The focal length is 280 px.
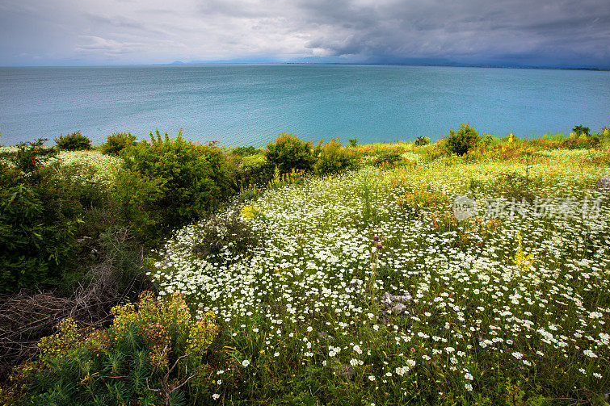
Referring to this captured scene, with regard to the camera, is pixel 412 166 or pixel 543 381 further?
pixel 412 166

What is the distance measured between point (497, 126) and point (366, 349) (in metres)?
57.7

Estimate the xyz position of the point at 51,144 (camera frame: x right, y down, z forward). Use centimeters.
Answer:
(-3296, -765, 3674)

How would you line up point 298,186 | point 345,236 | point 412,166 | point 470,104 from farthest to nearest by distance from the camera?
1. point 470,104
2. point 412,166
3. point 298,186
4. point 345,236

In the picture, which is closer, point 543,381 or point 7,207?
point 543,381

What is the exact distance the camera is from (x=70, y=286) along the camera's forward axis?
4.68 meters

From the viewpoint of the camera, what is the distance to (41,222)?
4910 mm

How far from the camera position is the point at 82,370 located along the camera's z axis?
260cm

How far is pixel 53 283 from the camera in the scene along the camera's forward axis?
4.62 m

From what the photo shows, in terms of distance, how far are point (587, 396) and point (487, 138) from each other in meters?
21.0

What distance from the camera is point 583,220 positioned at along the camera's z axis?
6.59 metres

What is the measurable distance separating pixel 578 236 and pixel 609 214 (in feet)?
4.99

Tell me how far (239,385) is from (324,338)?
1.24 m

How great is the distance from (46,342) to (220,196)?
827cm

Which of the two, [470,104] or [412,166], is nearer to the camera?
[412,166]

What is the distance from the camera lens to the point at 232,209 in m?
8.94

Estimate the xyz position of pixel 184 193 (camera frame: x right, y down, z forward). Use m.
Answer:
(-3.81, -0.30, 8.87)

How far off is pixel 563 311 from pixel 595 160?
12.6m

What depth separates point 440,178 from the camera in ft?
34.6

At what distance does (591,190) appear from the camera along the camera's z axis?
8.16 meters

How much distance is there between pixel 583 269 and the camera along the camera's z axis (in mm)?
5017

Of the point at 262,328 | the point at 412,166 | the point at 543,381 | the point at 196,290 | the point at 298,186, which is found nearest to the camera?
the point at 543,381

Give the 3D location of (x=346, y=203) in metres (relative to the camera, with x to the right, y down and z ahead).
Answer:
(1.32, 0.00, 8.88)
